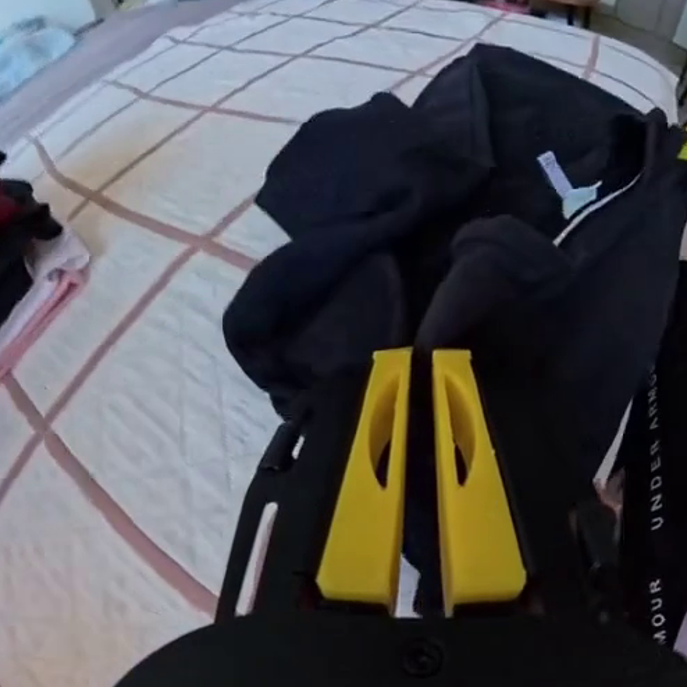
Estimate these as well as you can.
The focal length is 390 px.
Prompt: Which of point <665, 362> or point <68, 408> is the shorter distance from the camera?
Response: point <68, 408>

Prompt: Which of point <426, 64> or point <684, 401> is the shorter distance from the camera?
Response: point <684, 401>

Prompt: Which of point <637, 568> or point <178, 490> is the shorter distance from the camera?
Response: point <178, 490>

